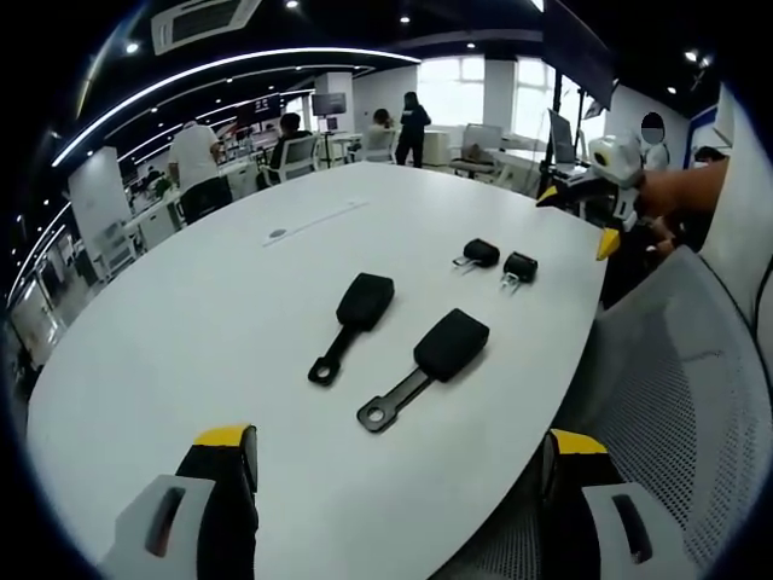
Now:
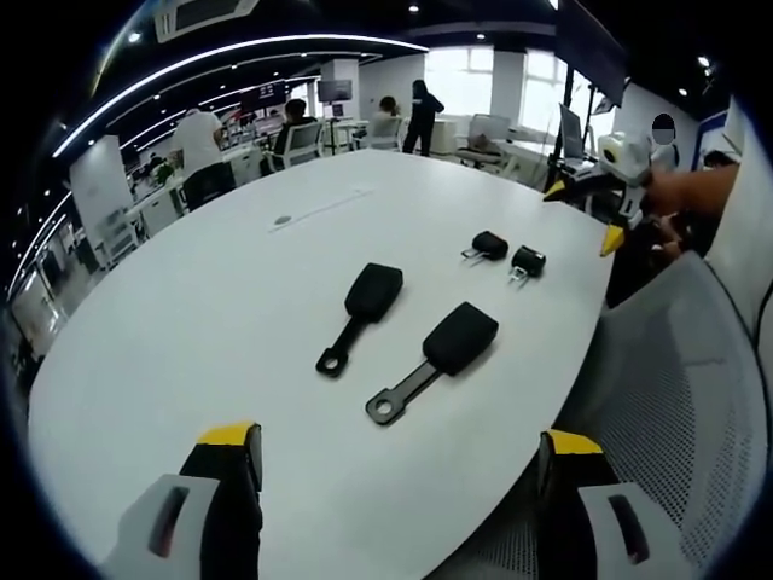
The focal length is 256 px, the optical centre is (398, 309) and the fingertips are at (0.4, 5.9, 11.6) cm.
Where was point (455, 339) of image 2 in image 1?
[446, 345]
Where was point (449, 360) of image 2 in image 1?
[441, 367]
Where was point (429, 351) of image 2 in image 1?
[420, 358]
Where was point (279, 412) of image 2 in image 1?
[273, 420]
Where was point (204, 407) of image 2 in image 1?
[200, 413]
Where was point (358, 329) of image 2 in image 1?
[350, 338]
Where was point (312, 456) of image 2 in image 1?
[305, 462]
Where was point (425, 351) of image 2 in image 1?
[416, 358]
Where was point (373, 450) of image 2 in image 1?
[366, 457]
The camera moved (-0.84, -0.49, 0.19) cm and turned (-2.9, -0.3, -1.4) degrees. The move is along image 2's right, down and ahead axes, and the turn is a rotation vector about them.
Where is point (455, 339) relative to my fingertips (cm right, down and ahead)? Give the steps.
In image 1: (446, 345)
Lens distortion: small
Without the rotation = (446, 345) rotated by (2.9, 0.3, 1.4) degrees = (446, 333)
Shift in x = 446 − 455 = -9 px, too small to triangulate
Depth by eye ≈ 24.3 cm
Right of the camera ≈ 5.6 cm
Down from the camera ≈ 2.9 cm
Offset = (right, down, depth) − fingertips = (5.6, 2.9, 24.3) − (0.4, 5.9, 11.6) = (5.2, -3.0, 12.7) cm
Between the fingers? no
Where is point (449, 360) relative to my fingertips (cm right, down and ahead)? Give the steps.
In image 1: (441, 367)
Lens distortion: small
Without the rotation = (441, 367) rotated by (2.9, 0.3, 1.4) degrees = (441, 355)
Shift in x = 441 − 449 = -8 px, too small to triangulate
Depth by eye ≈ 23.1 cm
Right of the camera ≈ 4.8 cm
Down from the camera ≈ 4.8 cm
Offset = (right, down, depth) − fingertips = (4.8, 4.8, 23.1) − (0.4, 5.9, 11.6) = (4.4, -1.1, 11.5) cm
Between the fingers? no
